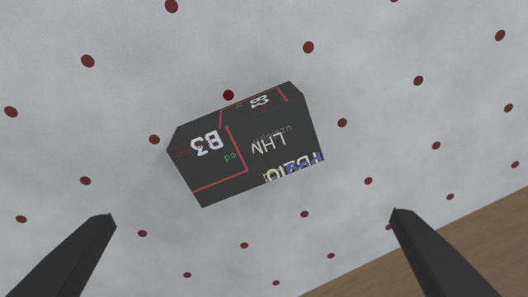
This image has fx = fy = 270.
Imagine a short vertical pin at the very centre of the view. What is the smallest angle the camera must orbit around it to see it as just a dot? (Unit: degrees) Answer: 26°
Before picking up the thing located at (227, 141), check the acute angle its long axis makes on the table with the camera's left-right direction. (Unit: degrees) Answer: 21°
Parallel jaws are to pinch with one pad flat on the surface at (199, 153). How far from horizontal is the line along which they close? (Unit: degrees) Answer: 90°
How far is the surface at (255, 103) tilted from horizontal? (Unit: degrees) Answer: 90°
